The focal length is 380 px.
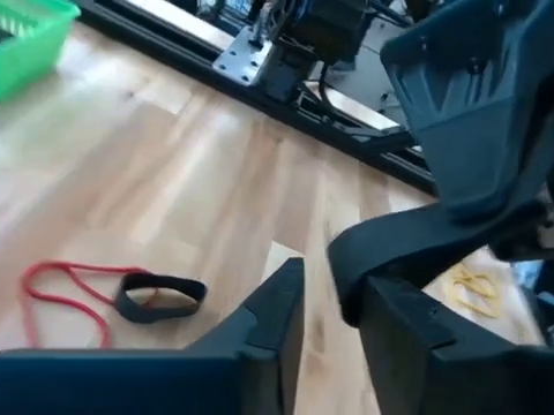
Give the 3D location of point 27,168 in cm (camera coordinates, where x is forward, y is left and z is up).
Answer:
(27.6, 17.8, 2.8)

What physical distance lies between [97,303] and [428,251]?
206 millimetres

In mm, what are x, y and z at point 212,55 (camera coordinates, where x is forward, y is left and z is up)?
(491, 82, 197)

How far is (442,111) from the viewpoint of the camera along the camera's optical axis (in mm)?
112

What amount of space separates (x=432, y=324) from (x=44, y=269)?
23.7cm

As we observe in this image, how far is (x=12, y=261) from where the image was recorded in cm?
22.8

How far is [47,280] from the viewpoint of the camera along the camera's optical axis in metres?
0.228

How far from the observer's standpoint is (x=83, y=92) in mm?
359

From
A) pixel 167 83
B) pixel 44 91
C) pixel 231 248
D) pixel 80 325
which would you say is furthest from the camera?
pixel 167 83

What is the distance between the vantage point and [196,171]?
34.8 centimetres

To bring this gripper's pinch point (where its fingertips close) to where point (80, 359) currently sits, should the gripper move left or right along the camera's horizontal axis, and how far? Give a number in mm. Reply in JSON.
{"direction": "left", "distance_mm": 35}

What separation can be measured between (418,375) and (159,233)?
249 mm

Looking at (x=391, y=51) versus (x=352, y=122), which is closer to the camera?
(x=391, y=51)

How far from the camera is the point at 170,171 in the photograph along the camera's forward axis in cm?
33.3

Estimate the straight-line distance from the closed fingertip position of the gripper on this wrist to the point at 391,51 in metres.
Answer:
0.082

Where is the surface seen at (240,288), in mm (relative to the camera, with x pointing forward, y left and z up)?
(278, 26, -60)

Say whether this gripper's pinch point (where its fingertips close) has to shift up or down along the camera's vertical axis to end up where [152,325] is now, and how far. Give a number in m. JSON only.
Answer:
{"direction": "down", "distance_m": 0.053}

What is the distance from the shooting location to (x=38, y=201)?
26.2 cm

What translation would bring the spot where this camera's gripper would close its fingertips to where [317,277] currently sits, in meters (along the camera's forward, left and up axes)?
(0.209, -0.019, -0.039)

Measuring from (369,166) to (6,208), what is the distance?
15.31 inches

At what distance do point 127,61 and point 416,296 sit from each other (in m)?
0.441

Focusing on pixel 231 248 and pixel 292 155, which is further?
pixel 292 155

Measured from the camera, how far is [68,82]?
1.182 ft

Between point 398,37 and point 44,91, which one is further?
point 44,91

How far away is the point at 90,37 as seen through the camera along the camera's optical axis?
16.92 inches

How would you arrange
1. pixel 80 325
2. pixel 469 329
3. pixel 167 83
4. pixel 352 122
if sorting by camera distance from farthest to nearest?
1. pixel 352 122
2. pixel 167 83
3. pixel 80 325
4. pixel 469 329

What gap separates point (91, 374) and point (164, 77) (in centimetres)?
44.5
